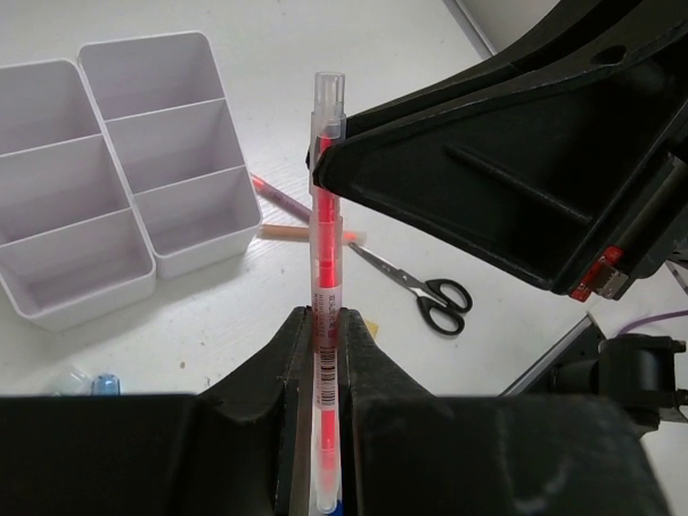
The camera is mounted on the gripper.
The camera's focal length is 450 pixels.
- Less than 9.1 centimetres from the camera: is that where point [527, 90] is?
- nope
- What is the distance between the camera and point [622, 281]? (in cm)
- approximately 13.2 centimetres
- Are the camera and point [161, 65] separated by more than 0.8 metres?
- nope
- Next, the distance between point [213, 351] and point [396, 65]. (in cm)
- approximately 43.6 centimetres
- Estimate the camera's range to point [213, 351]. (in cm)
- approximately 40.4 centimetres
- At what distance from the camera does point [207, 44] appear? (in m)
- approximately 0.350 metres
